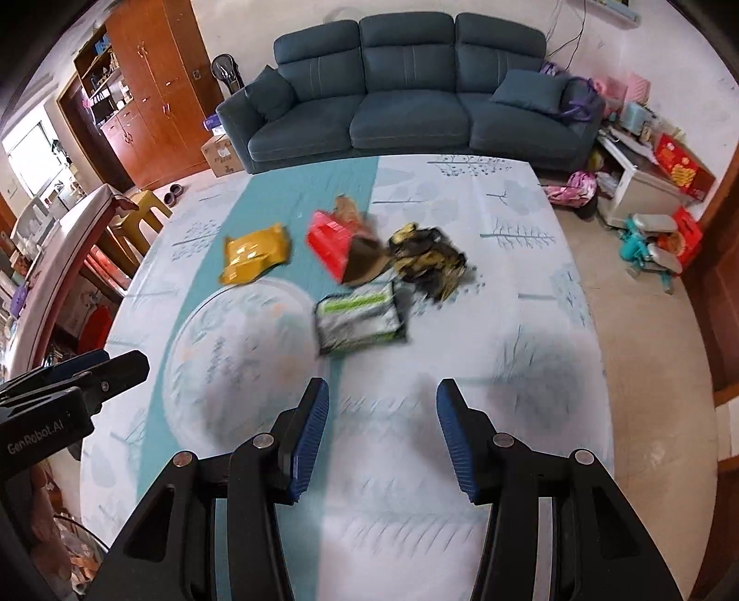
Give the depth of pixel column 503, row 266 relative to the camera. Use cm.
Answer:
31.0 centimetres.
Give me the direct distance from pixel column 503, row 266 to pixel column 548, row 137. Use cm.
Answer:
153.7 centimetres.
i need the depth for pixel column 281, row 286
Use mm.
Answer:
324 millimetres.
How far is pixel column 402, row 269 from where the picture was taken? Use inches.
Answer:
10.2 inches.
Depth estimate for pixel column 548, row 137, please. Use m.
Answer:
1.175 metres.
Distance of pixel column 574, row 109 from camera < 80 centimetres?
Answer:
No.
